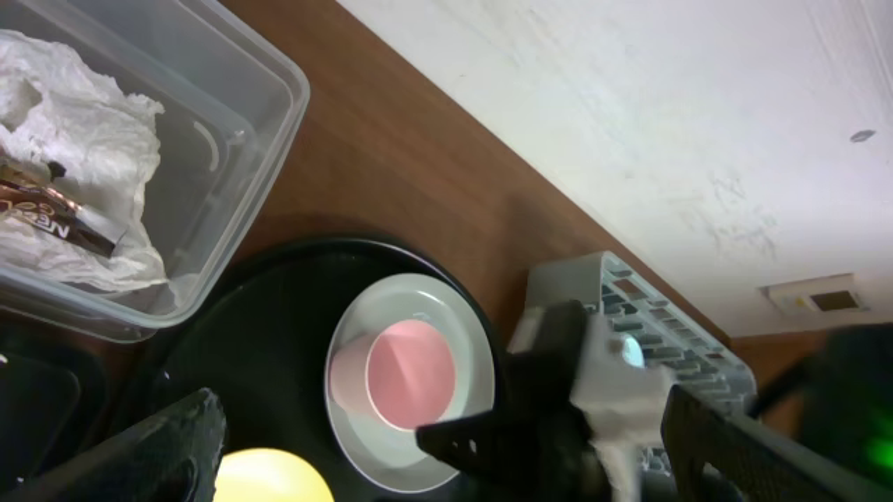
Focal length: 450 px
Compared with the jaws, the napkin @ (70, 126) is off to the left.
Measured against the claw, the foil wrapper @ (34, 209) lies left.
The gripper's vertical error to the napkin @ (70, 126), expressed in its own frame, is 1.0 inches up.
